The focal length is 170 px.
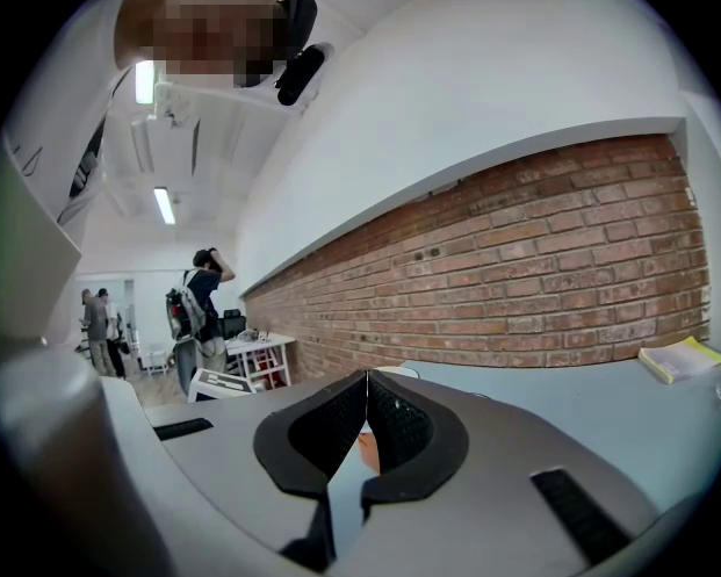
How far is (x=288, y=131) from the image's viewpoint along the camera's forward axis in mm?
1346

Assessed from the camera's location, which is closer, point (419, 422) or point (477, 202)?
point (419, 422)

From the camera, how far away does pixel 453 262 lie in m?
0.574

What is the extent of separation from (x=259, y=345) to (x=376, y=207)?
1466mm

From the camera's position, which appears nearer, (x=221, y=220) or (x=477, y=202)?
(x=477, y=202)

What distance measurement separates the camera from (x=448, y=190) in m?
0.557

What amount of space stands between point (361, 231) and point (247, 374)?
4.663 feet

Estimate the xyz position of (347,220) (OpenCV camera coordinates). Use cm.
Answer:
(-5.9, -31.0, 76.2)

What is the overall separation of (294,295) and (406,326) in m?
1.119

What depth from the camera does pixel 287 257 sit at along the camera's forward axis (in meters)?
1.276

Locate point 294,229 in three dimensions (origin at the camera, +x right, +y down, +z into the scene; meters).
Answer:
(-0.470, -0.418, 1.171)

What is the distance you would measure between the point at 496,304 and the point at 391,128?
764 mm

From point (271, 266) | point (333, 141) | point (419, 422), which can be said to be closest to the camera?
point (419, 422)

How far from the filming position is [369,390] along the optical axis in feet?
0.328

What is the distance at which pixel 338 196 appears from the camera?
80.1 centimetres

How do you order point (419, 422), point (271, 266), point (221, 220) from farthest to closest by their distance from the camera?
point (221, 220) > point (271, 266) > point (419, 422)

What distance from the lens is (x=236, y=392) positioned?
0.373 feet

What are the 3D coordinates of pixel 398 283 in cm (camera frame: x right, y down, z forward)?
(16.5, -2.0, 74.6)

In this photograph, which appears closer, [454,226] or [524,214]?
[524,214]

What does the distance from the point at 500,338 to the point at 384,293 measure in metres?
0.500

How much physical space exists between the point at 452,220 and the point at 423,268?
213 millimetres

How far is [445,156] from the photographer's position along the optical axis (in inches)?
16.85

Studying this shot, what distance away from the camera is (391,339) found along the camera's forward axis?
30.98 inches
